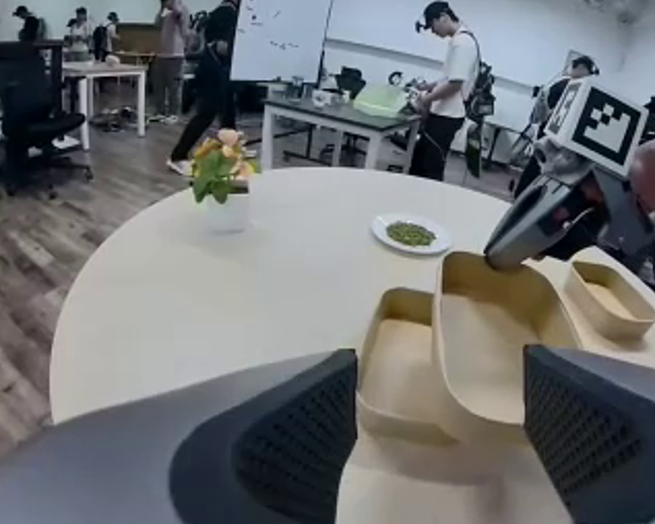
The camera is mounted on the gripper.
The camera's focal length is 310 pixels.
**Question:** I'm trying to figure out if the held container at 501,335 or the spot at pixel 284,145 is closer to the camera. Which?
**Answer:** The held container at 501,335

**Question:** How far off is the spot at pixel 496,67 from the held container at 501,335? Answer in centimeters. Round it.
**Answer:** About 475 centimeters

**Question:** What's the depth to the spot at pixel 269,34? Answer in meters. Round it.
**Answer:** About 1.93 meters

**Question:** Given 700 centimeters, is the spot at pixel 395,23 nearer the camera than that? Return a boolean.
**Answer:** True

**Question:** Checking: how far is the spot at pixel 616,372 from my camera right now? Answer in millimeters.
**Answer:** About 66 millimeters

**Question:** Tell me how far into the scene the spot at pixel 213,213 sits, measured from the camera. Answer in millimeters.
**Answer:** About 510 millimeters

